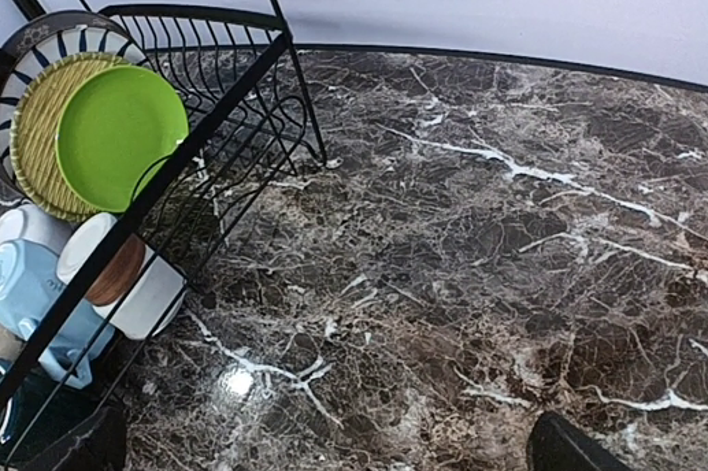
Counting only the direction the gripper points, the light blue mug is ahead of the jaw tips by 17.9 centimeters.
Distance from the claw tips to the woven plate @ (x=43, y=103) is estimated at 43.7 centimeters.
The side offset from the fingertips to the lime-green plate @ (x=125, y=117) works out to 20.9 centimeters left.
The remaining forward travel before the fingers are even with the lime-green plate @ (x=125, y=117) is 37.9 centimeters.
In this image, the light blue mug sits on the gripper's left.
